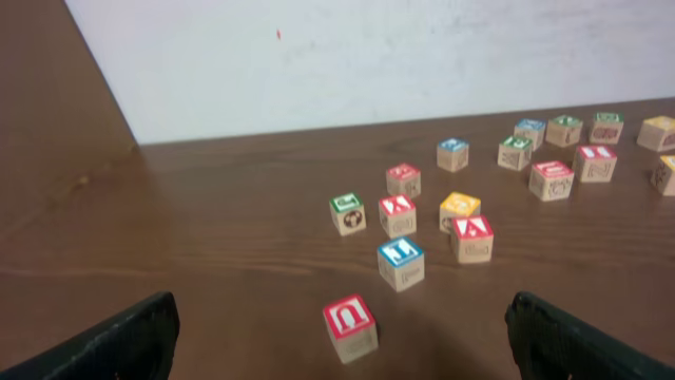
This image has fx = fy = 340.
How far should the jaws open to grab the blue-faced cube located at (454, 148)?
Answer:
3.8 cm
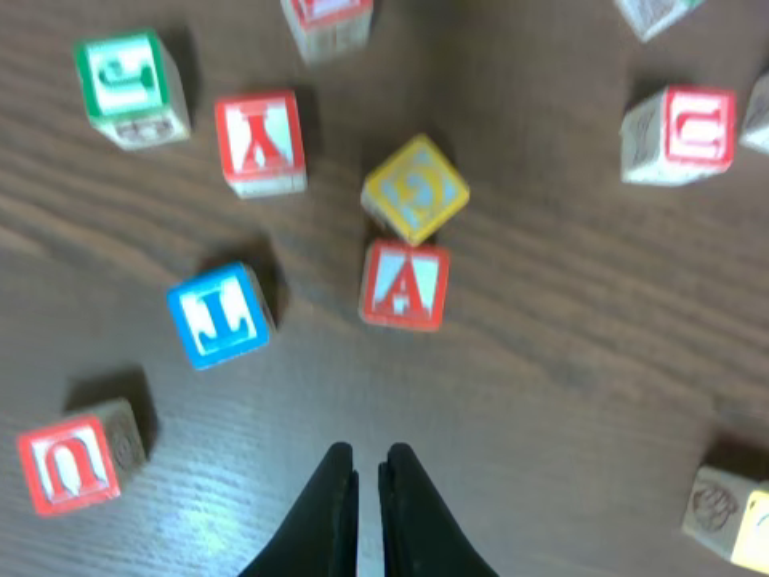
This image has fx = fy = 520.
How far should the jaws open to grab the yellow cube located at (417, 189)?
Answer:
3.3 cm
